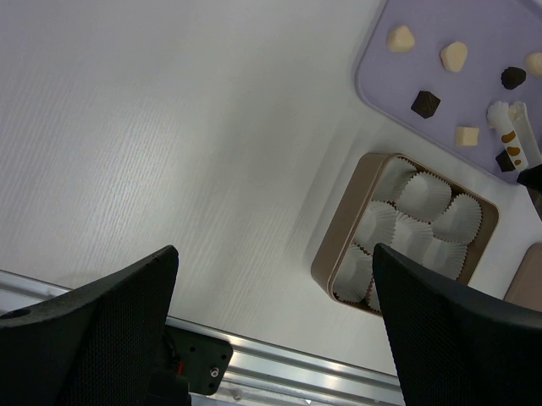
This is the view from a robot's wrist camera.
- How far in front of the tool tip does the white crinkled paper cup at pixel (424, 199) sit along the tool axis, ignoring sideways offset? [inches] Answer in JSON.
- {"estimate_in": 7.6}
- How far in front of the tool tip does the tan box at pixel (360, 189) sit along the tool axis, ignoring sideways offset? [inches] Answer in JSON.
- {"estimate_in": 7.1}
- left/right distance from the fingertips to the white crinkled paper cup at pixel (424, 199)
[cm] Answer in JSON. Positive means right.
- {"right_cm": 19.2}
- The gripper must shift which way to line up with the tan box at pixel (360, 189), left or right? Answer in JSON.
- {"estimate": "right"}
